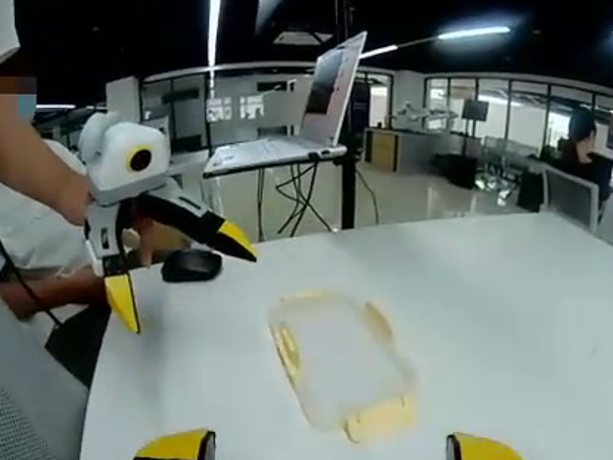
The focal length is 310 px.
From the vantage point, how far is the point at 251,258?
0.299m

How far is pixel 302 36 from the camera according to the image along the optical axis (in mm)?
4374

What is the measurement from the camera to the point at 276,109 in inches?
207.51

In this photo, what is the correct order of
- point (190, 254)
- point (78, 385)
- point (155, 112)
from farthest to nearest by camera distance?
point (155, 112) → point (190, 254) → point (78, 385)

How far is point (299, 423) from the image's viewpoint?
0.215 metres

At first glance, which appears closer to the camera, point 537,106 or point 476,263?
point 476,263

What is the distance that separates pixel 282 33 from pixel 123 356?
524.3 cm

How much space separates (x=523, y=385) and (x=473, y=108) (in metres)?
4.762

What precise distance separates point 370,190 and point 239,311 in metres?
3.468

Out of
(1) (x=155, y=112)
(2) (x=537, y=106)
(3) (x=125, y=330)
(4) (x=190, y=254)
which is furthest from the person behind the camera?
(1) (x=155, y=112)

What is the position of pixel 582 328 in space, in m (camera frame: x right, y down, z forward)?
(0.387, 0.116, 0.290)

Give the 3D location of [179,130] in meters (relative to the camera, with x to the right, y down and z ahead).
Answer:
(-2.325, -1.903, 5.197)

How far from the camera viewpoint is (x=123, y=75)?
446.0 centimetres

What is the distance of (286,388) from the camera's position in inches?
9.92

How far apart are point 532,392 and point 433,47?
621.7 centimetres

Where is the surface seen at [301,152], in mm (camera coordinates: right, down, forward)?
(-11, -148, 578)

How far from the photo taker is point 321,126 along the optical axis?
2.119 ft

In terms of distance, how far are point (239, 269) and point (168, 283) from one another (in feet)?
0.370

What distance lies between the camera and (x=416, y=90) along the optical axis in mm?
5511

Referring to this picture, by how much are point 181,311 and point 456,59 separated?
6339mm

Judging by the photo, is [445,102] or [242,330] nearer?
[242,330]

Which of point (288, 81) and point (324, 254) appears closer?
point (324, 254)

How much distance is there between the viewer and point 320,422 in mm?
216
